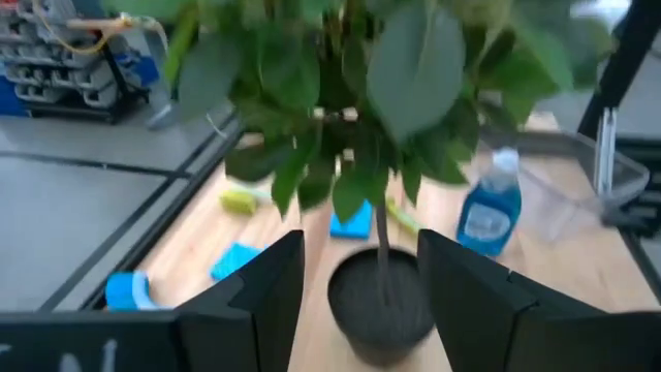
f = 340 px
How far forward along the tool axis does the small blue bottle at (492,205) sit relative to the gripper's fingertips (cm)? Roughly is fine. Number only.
31
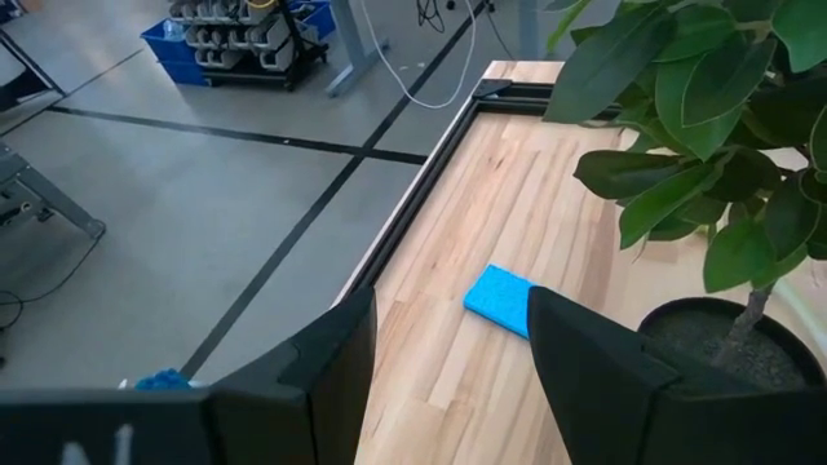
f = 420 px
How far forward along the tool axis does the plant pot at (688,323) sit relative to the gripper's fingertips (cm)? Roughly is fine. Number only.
21
